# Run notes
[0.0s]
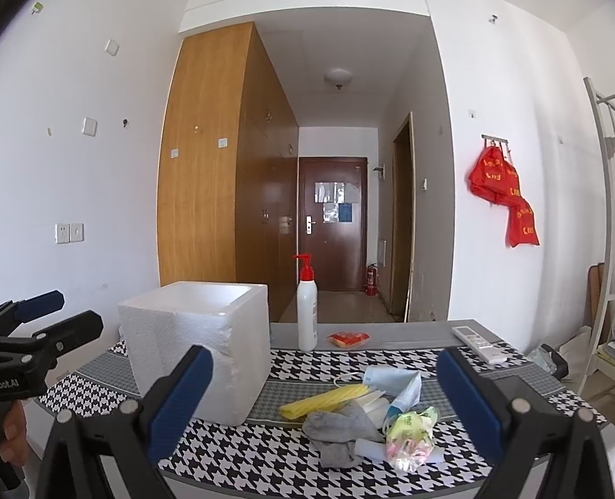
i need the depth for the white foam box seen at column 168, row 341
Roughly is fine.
288 millimetres
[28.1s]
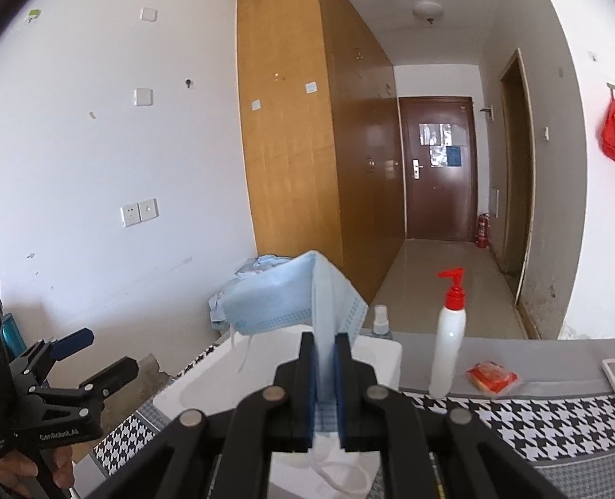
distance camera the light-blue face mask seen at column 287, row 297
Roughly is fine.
161 millimetres
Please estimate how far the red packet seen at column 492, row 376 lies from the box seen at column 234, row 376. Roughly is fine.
369 millimetres
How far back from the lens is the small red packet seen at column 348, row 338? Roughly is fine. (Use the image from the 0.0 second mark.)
542 millimetres
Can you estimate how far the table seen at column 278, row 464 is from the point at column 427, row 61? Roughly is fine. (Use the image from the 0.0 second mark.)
2227 millimetres
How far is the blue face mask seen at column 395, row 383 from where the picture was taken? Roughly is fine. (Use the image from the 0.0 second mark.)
350 millimetres
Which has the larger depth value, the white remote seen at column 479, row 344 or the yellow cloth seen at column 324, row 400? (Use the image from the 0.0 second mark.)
The white remote
